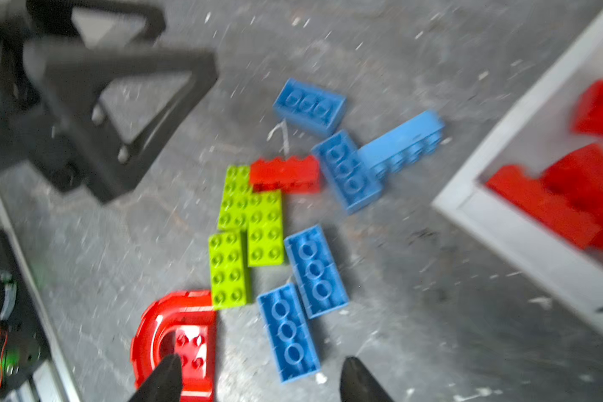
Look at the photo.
Query: Across the image, toward the green brick at pixel <227, 263>, which way does the red lego at pixel <586, 177> need to go? Left or right?
Result: left
Query: From the camera's view, to reach the red lego at pixel <586, 177>, which way must the blue brick at pixel <295, 357> travel horizontally?
Result: right
Query: If the robot picked up the blue brick at pixel <295, 357>, which way would it have to carry it in the image to reach the red lego at pixel <586, 177>, down or up?
Result: up
Query: Which is it in the photo: is the green brick at pixel <227, 263> up or down from the red lego at pixel <586, 177>?
Result: down
